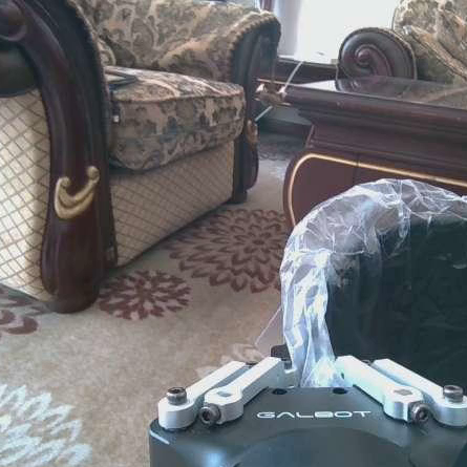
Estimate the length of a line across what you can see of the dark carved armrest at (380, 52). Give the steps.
Actual span ≈ 29.7 cm
Edge pixels: (340, 52), (412, 53)
Span in the image = sqrt((412 - 340)^2 + (53 - 52)^2) = 72 px
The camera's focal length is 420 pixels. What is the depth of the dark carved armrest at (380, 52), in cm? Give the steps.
Distance = focal length * actual span / span in the image = 420 * 29.7 / 72 = 173.2 cm
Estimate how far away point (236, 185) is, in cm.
154.9
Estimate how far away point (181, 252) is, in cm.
122.9
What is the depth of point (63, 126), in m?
0.760
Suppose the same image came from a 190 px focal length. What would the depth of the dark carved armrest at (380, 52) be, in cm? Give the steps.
Distance = focal length * actual span / span in the image = 190 * 29.7 / 72 = 78.4 cm
